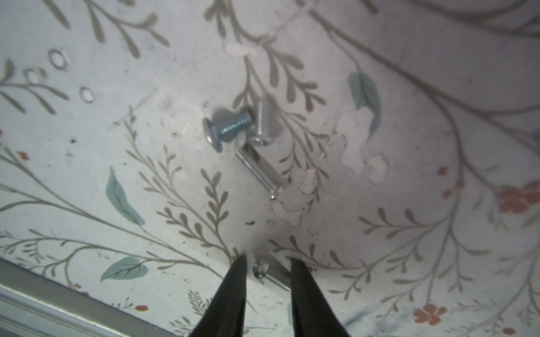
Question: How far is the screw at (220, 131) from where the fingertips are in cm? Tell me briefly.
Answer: It measures 7.1 cm.

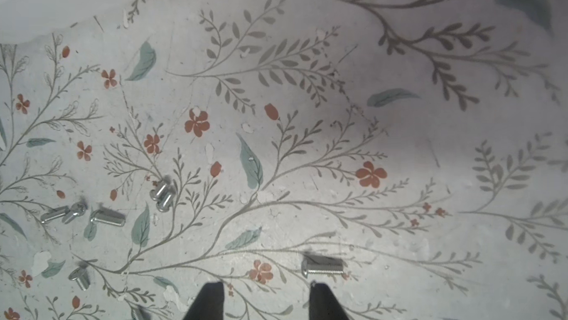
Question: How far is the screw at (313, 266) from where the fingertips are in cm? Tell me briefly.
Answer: It measures 7.7 cm.

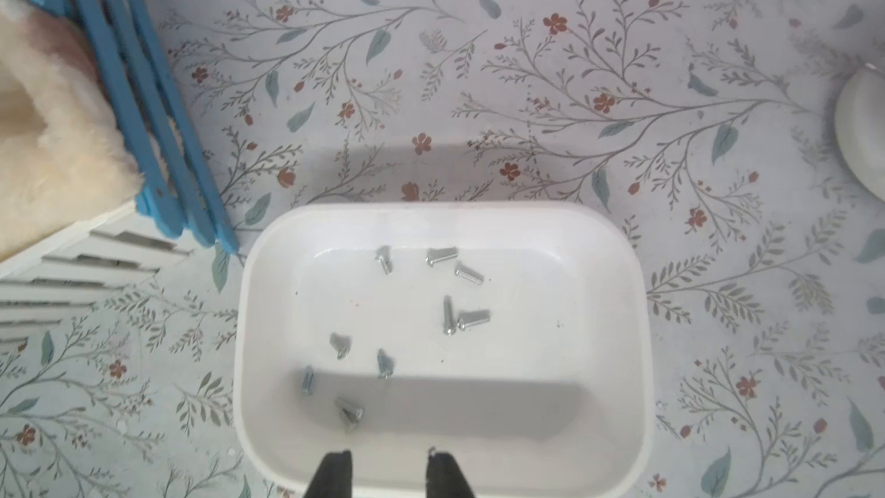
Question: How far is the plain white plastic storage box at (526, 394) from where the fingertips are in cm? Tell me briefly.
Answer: It measures 22.0 cm.

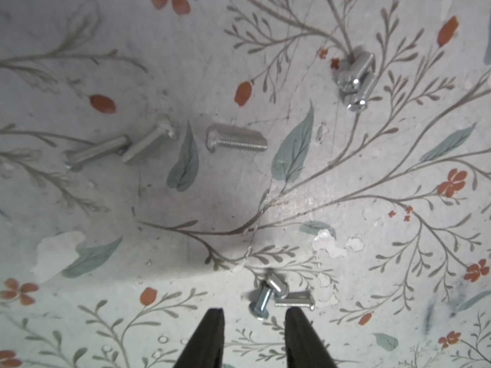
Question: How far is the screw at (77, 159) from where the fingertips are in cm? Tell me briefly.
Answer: It measures 9.2 cm.

